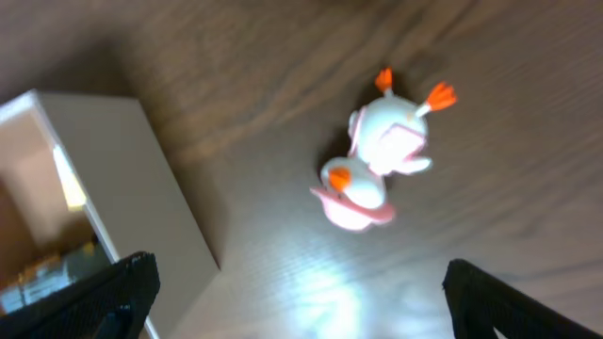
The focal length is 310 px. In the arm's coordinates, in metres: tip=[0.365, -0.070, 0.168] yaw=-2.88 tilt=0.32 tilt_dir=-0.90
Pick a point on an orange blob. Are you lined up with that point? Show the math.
Orange blob: at (340, 175)
Where the gripper would land: (323, 191)
Offset right in the picture ≈ 0.013 m
Offset up in the picture ≈ 0.012 m
Picture right, in the arm's axes = (cos(yaw), sin(yaw)) = (cos(-2.88), sin(-2.88)) = (-0.966, -0.259)
Picture up, in the arm's axes = (-sin(yaw), cos(yaw)) = (0.259, -0.966)
Move = offset right × picture right + offset up × picture up = 0.013 × (-0.966, -0.259) + 0.012 × (0.259, -0.966) = (-0.009, -0.015) m
Target = tip + move = (0.365, -0.070) + (-0.009, -0.015) = (0.356, -0.085) m
Distance to move = √((-0.009)² + (-0.015)²) = 0.017 m
Lined up (within 0.02 m)? 0.017 < 0.02, so yes
